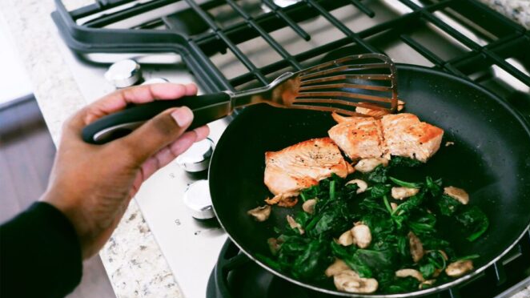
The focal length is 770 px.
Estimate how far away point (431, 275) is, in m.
0.587
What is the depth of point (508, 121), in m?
0.682
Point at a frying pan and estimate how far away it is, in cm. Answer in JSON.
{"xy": [463, 163], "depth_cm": 69.4}
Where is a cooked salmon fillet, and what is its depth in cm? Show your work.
Pixel: (302, 168)
Edge pixels: (265, 183), (339, 151)
Apparent size = √((339 - 265)² + (183 - 151)²) = 81 px
Physical size ≈ 7.2 cm
Depth = focal length × physical size / apparent size = 770 × 7.2 / 81 = 68.4 cm
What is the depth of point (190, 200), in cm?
63.8
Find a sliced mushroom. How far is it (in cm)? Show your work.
Pixel: (354, 283)
Edge pixels: (334, 279), (377, 287)
Apparent size = √((377 - 334)² + (287 - 279)²) = 44 px
Physical size ≈ 3.3 cm
Depth = focal length × physical size / apparent size = 770 × 3.3 / 44 = 57.8 cm
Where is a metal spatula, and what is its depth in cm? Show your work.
Pixel: (282, 92)
Edge pixels: (82, 130), (395, 78)
Apparent size = √((395 - 82)² + (130 - 78)²) = 317 px
Physical size ≈ 27.3 cm
Depth = focal length × physical size / apparent size = 770 × 27.3 / 317 = 66.3 cm
